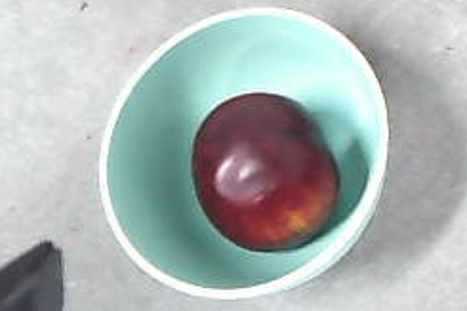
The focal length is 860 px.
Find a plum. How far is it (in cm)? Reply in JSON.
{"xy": [262, 168], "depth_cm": 33.4}
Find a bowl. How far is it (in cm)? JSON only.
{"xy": [159, 119], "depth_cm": 39.2}
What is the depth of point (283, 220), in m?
0.336
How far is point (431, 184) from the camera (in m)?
0.367
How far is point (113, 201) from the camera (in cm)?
36.3
